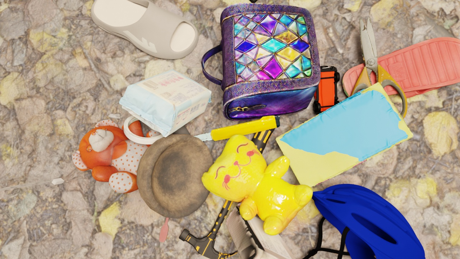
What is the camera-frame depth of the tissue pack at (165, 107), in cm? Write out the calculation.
Edge pixels: (130, 85), (189, 122)
Physical size across the view ≈ 14.2 cm
Apparent size = sqrt((189 - 130)^2 + (122 - 85)^2) = 70 px
Focal length ≈ 330 px
Depth = focal length * physical size / apparent size = 330 * 14.2 / 70 = 66.9 cm
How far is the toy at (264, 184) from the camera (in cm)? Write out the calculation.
Edge pixels: (225, 144), (304, 207)
Physical size across the view ≈ 18.8 cm
Apparent size = sqrt((304 - 225)^2 + (207 - 144)^2) = 101 px
Depth = focal length * physical size / apparent size = 330 * 18.8 / 101 = 61.4 cm
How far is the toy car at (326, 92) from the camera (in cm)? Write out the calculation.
Edge pixels: (324, 66), (322, 112)
Physical size across the view ≈ 9.7 cm
Apparent size = sqrt((324 - 322)^2 + (112 - 66)^2) = 46 px
Depth = focal length * physical size / apparent size = 330 * 9.7 / 46 = 69.6 cm
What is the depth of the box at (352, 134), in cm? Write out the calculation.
Edge pixels: (289, 166), (396, 107)
Physical size across the view ≈ 23.6 cm
Apparent size = sqrt((396 - 289)^2 + (166 - 107)^2) = 122 px
Depth = focal length * physical size / apparent size = 330 * 23.6 / 122 = 63.8 cm
